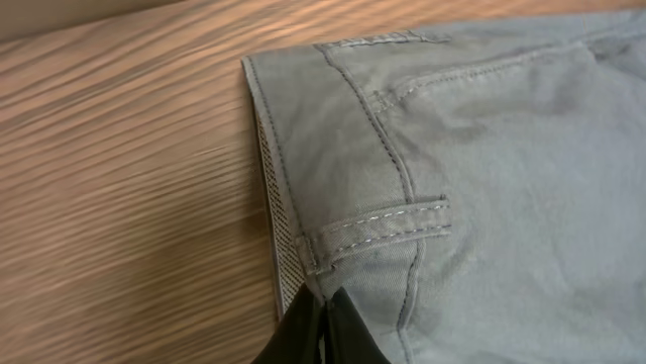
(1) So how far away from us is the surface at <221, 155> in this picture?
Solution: 6.6 in.
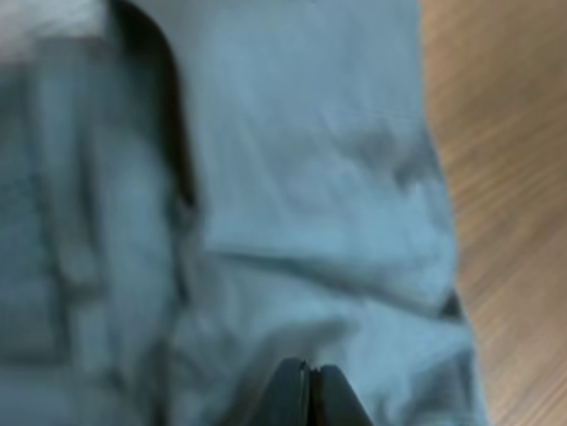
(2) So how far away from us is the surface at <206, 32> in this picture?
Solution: 7.8 in.
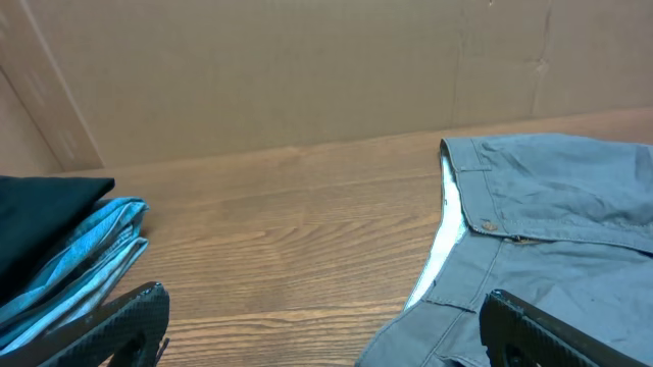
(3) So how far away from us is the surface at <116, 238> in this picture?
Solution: 14.1 in.
